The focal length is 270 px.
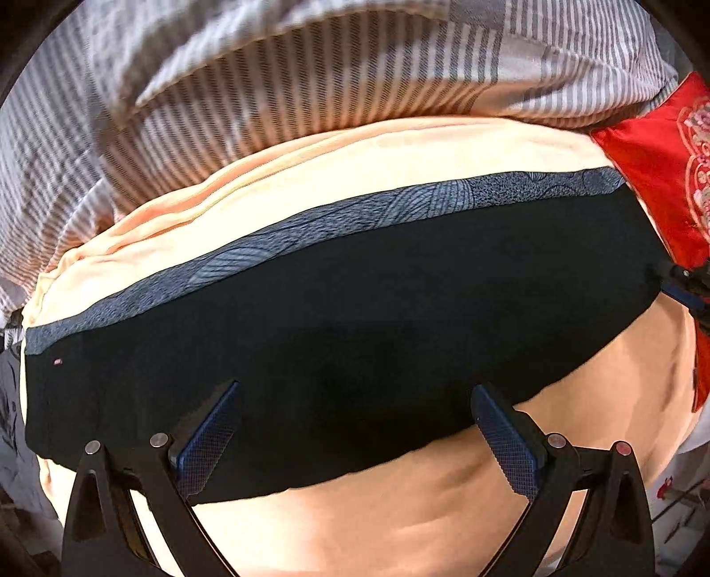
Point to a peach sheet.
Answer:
(400,511)

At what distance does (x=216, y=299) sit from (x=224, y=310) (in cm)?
1.1

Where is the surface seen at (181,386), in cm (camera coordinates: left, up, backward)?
(12.7, -5.9, -16.1)

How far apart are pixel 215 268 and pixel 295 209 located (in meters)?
0.075

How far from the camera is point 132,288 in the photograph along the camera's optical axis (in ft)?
0.595

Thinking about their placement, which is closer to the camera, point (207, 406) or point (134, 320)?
point (207, 406)

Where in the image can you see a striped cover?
(266,89)

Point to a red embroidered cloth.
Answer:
(666,178)

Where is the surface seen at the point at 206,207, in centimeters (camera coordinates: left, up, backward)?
(12.9, 8.2, -19.8)

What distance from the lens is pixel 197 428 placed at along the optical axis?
0.072 m

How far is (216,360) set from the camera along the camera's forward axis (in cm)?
16.6

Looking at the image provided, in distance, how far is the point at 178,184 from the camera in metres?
0.204

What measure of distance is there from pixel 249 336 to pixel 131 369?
121 mm

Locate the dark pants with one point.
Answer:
[355, 320]

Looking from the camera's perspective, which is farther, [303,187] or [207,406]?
[303,187]

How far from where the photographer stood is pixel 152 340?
170 millimetres

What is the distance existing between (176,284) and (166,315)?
0.026m

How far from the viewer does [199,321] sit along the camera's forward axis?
6.81 inches

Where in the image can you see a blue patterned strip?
[311, 227]

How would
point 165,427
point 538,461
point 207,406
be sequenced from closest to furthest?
1. point 538,461
2. point 207,406
3. point 165,427

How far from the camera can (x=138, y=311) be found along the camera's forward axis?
17.5 cm

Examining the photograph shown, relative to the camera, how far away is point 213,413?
0.082 meters
